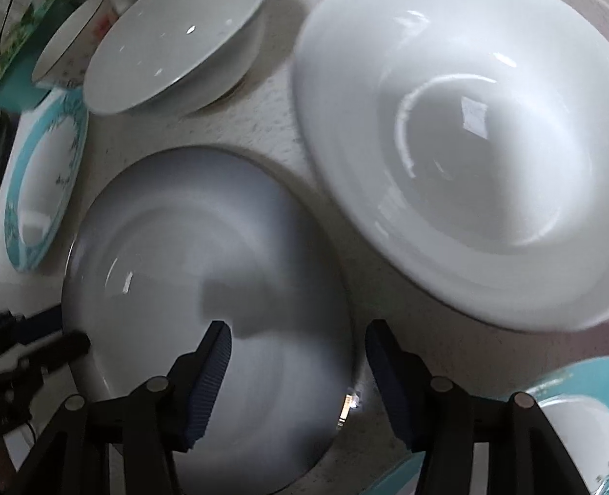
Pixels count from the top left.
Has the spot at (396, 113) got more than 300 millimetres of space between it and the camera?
No
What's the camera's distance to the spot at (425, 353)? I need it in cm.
Around 12.1 centimetres
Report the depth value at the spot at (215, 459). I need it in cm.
Around 12.4 centimetres
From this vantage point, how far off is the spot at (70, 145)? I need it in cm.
Around 20.7 centimetres
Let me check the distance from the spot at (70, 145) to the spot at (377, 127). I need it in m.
Around 0.271 metres
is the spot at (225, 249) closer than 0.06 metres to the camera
No
